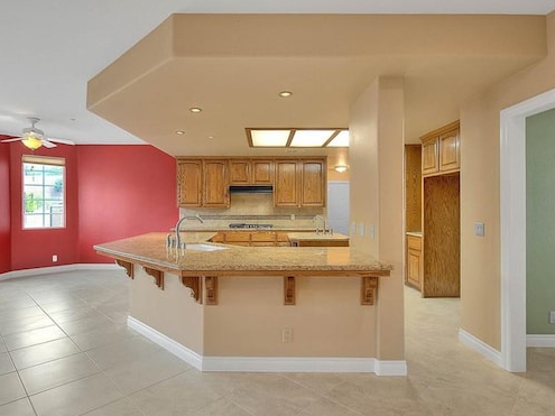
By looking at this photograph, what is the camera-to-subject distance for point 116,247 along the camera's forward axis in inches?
116

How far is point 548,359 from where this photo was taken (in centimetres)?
276

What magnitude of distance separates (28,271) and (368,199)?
20.9 feet

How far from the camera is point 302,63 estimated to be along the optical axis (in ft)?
7.01

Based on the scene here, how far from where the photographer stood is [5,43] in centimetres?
237

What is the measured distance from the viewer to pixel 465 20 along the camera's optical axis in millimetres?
2126

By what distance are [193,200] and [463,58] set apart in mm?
4825

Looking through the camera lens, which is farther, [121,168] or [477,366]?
[121,168]

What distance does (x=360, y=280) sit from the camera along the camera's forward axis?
2.49 metres

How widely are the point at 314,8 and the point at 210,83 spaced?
0.93m

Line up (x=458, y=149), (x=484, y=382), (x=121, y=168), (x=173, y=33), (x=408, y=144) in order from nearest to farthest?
(x=173, y=33) < (x=484, y=382) < (x=458, y=149) < (x=408, y=144) < (x=121, y=168)

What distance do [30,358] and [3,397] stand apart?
0.62 m

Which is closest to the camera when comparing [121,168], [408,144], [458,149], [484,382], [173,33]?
[173,33]

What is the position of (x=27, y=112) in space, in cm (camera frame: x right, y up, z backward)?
(-346, 132, -411)

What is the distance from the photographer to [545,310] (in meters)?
3.03

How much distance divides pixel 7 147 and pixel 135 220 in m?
2.52

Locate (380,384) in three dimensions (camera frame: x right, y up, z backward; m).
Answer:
(0.76, -1.30, -2.32)

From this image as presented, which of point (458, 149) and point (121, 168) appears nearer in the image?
point (458, 149)

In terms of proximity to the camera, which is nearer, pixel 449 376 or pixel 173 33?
pixel 173 33

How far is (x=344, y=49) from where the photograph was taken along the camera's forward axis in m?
2.09

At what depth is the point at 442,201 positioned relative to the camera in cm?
448

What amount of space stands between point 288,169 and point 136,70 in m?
3.83

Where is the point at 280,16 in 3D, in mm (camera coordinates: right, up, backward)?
(18, 1289, -2060)
